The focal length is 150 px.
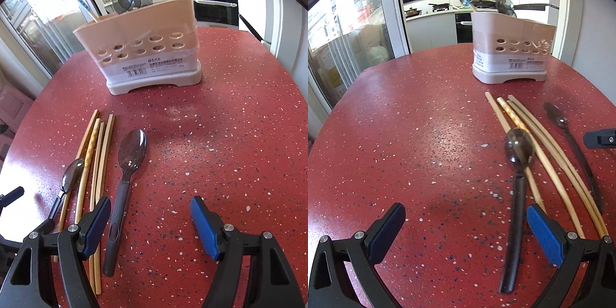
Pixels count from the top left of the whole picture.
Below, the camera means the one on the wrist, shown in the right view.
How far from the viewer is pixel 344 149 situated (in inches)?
7.02

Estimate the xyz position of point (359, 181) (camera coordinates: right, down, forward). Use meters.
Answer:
(-0.125, 0.032, 0.143)

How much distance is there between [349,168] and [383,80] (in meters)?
0.276

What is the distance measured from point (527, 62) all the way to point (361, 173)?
31.3 centimetres

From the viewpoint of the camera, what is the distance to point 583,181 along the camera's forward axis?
0.120 metres

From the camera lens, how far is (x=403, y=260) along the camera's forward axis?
94 mm

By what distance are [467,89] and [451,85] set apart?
32 millimetres

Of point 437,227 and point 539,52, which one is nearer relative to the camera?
point 437,227

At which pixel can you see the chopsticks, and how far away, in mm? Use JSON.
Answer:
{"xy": [540, 153], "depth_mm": 139}

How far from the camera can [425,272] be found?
0.088 meters

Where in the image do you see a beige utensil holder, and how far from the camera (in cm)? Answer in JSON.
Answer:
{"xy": [511, 47], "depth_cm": 18.2}

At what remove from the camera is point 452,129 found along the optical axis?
0.176 metres

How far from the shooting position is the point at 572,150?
14.4 centimetres

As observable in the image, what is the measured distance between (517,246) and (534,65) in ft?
0.945

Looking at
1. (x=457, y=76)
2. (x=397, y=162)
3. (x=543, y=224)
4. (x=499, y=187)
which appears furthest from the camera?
(x=457, y=76)

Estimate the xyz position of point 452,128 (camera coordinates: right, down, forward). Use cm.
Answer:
(-1.1, -3.1, 17.7)

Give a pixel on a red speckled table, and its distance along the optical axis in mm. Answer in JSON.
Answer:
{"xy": [393, 142], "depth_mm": 172}

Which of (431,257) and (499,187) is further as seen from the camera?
(499,187)

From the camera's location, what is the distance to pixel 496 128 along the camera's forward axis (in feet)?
0.562

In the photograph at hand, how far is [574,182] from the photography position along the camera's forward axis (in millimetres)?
117
